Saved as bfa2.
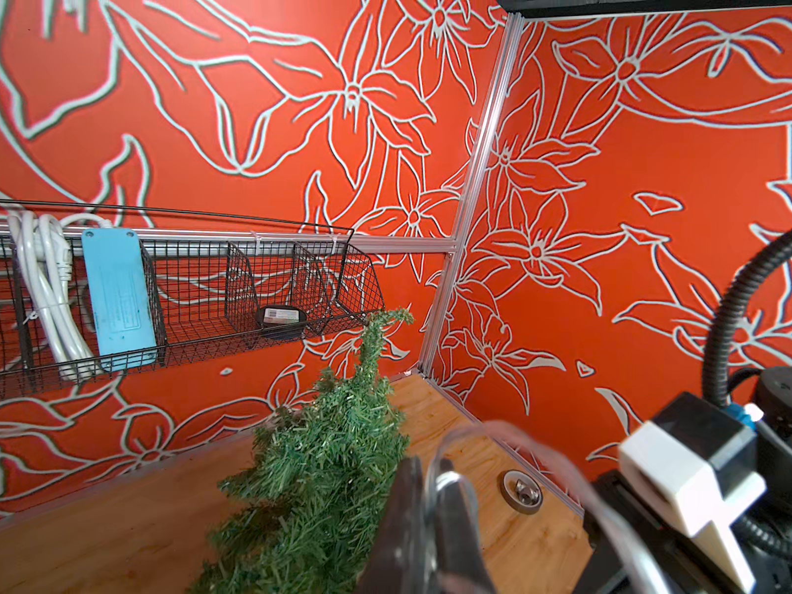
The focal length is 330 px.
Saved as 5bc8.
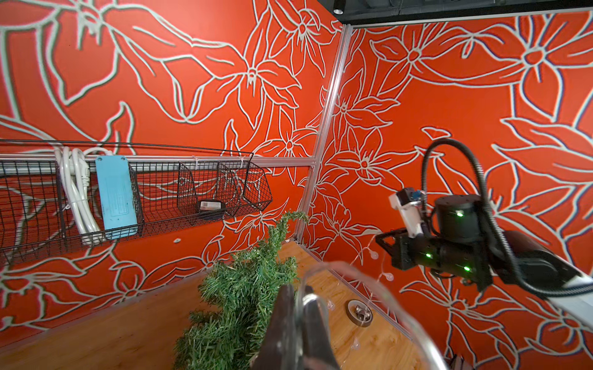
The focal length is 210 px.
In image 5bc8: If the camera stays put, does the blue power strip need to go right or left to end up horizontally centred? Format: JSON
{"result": "right"}
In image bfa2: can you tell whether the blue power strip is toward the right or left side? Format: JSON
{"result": "left"}
